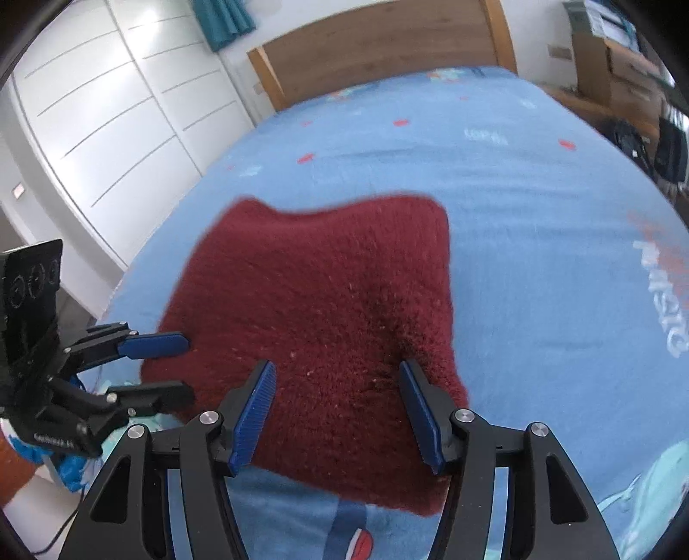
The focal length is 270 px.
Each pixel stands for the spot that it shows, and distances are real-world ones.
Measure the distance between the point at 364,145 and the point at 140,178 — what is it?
1.13 metres

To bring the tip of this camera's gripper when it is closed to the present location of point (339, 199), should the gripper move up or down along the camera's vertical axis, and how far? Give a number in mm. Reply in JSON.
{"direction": "up", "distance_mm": 178}

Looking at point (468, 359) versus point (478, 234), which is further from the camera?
point (478, 234)

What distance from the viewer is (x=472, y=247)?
241mm

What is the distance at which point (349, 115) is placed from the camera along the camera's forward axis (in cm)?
71.8

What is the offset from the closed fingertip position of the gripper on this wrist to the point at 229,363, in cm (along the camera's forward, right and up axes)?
(3.6, -7.6, -1.0)

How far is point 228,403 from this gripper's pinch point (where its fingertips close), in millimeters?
62

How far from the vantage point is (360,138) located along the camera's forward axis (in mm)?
531

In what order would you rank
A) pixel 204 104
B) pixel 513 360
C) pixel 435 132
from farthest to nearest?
pixel 204 104, pixel 435 132, pixel 513 360

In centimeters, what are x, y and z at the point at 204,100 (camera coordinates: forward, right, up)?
(120.8, -86.9, 125.1)

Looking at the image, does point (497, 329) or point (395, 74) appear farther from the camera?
point (395, 74)

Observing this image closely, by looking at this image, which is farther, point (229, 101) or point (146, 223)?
point (229, 101)

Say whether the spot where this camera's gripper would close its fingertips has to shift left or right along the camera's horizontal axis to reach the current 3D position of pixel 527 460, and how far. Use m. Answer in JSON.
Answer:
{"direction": "right", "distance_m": 0.054}

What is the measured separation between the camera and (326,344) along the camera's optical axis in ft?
0.49

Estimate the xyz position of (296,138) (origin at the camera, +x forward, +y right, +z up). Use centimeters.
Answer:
(71.9, -13.5, 48.8)

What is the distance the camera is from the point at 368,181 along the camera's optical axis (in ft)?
1.26

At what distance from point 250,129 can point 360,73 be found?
3.076 ft

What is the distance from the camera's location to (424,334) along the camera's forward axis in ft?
0.41

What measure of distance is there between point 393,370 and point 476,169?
1.132ft

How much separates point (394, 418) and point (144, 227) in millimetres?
1350

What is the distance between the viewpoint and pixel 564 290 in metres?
0.17

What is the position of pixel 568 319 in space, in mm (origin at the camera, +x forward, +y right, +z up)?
(159, 188, -20)

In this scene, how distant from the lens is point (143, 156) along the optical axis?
0.92 m

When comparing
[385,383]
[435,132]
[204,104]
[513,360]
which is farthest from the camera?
[204,104]

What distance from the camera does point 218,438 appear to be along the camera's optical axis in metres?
0.07

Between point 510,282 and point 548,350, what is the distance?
7.1 centimetres

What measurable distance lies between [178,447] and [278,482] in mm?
138
